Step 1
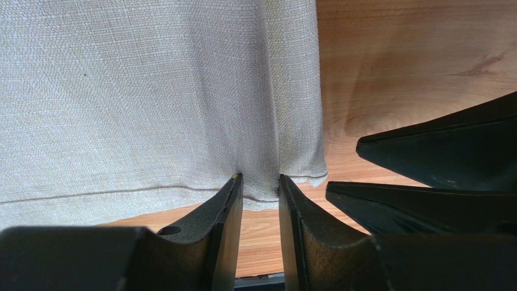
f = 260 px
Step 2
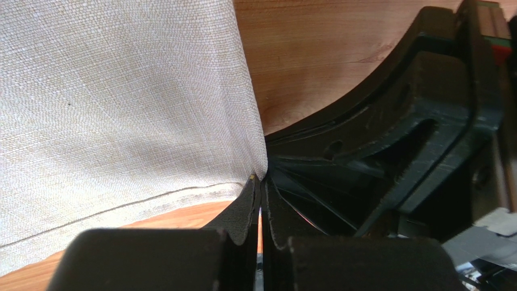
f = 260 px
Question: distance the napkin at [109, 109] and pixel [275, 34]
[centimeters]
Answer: 8.9

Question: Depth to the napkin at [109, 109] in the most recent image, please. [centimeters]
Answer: 12.5

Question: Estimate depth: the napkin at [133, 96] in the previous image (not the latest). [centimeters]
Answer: 13.0

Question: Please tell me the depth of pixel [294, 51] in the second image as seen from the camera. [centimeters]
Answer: 13.8

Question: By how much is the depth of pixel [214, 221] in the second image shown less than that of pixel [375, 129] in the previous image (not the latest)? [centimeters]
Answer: 7.9

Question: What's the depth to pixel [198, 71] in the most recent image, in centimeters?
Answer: 12.4

